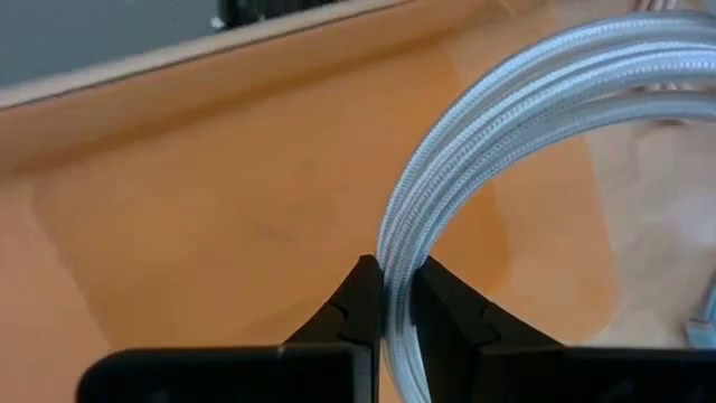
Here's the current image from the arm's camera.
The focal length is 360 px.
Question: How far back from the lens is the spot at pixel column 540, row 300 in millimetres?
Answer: The camera is separated from the spot at pixel column 540, row 300 by 269 mm.

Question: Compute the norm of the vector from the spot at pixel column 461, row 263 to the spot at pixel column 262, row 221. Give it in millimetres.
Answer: Measured in 3D, the distance from the spot at pixel column 461, row 263 to the spot at pixel column 262, row 221 is 127 mm.

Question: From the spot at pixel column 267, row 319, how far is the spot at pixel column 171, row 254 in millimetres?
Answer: As the crow flies, the spot at pixel column 267, row 319 to the spot at pixel column 171, row 254 is 60 mm.

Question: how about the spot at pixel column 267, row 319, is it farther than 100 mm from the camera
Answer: Yep.

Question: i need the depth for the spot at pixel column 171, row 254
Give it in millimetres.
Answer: The spot at pixel column 171, row 254 lies at roughly 178 mm from the camera.

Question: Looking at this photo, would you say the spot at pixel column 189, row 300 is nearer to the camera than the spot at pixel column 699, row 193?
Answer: Yep.

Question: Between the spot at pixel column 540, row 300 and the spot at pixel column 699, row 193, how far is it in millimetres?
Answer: Between the spot at pixel column 699, row 193 and the spot at pixel column 540, row 300, the distance is 204 mm.

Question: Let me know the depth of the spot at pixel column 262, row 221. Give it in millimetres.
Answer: From the viewpoint of this photo, the spot at pixel column 262, row 221 is 192 mm away.

